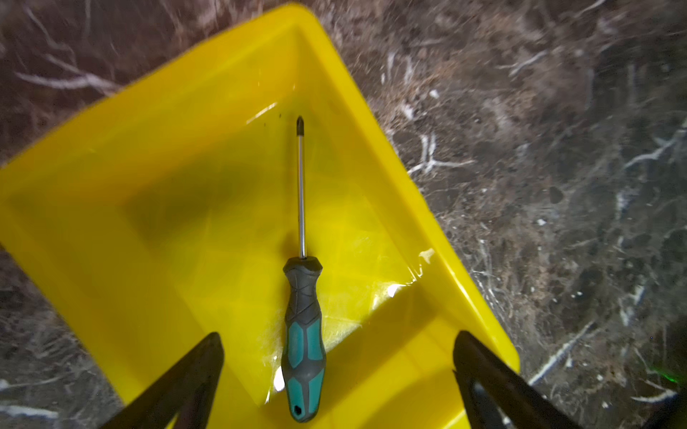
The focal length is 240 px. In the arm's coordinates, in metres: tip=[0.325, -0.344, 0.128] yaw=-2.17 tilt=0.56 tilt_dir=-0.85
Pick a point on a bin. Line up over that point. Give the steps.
Bin: at (112, 156)
Going straight down, the gripper lands at: (320, 285)
Gap right in the picture ≈ -0.114 m
Gap up in the picture ≈ 0.078 m
Picture right, in the arm's axes = (cos(yaw), sin(yaw)) = (cos(-2.17), sin(-2.17)) = (-0.564, -0.826)
Picture up, in the arm's axes = (-sin(yaw), cos(yaw)) = (0.826, -0.564)
Move = gap right × picture right + gap up × picture up = -0.114 × (-0.564, -0.826) + 0.078 × (0.826, -0.564) = (0.129, 0.050) m
Target = tip + move = (0.325, -0.344) + (0.129, 0.050) = (0.454, -0.294) m
Length of the move = √(0.129² + 0.050²) = 0.138 m
Lined up before the move (within 0.02 m)? 0.138 ≥ 0.02, so no
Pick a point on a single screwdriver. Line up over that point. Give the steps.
Single screwdriver: at (302, 334)
Going straight down, the gripper lands at: (320, 285)
Gap right in the picture ≈ -0.014 m
Gap up in the picture ≈ -0.022 m
Picture right, in the arm's axes = (cos(yaw), sin(yaw)) = (cos(-2.17), sin(-2.17)) = (-0.564, -0.826)
Picture up, in the arm's axes = (-sin(yaw), cos(yaw)) = (0.826, -0.564)
Move = gap right × picture right + gap up × picture up = -0.014 × (-0.564, -0.826) + (-0.022) × (0.826, -0.564) = (-0.010, 0.024) m
Target = tip + move = (0.325, -0.344) + (-0.010, 0.024) = (0.315, -0.320) m
Length of the move = √((-0.010)² + 0.024²) = 0.026 m
Lined up before the move (within 0.02 m)? 0.026 ≥ 0.02, so no
